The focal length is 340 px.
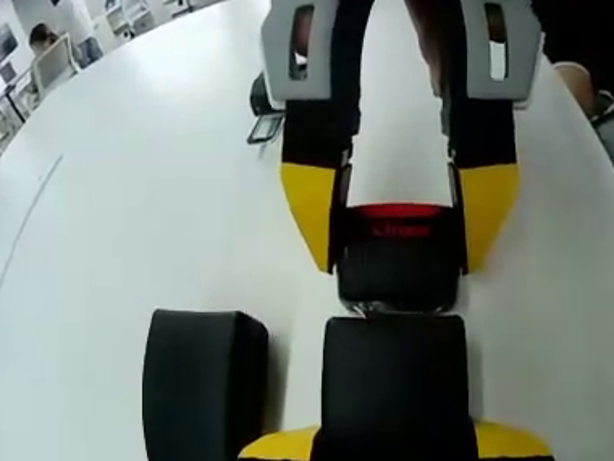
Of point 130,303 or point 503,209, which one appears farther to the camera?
point 130,303

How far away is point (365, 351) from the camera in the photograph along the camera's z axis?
10.3cm

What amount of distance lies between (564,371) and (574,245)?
0.068 metres

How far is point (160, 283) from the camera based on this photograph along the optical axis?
0.187 meters

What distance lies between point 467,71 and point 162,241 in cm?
19.0

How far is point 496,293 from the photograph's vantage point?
0.136m

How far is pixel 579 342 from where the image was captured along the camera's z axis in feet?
0.364

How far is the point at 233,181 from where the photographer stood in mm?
217

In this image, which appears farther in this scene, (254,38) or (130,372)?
(254,38)

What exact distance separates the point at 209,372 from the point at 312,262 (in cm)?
7.5

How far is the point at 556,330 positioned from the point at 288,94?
0.149m

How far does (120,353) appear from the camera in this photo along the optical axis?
0.169 m

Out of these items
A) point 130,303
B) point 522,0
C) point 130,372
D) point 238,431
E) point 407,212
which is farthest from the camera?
point 130,303

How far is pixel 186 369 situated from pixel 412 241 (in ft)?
0.339

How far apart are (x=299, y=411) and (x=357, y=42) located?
5.78 inches

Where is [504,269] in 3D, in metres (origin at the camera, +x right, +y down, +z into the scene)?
(0.092, 0.018, 0.141)

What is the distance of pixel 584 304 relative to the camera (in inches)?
4.68

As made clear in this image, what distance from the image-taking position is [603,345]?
0.105 metres

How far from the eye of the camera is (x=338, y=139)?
119 millimetres

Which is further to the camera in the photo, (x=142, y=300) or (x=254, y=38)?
(x=254, y=38)

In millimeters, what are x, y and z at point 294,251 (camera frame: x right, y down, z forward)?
(-6, 11, 176)

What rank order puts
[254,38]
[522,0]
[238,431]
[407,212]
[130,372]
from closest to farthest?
[522,0] → [238,431] → [407,212] → [130,372] → [254,38]

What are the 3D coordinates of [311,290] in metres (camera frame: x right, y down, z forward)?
(0.002, 0.028, 0.161)
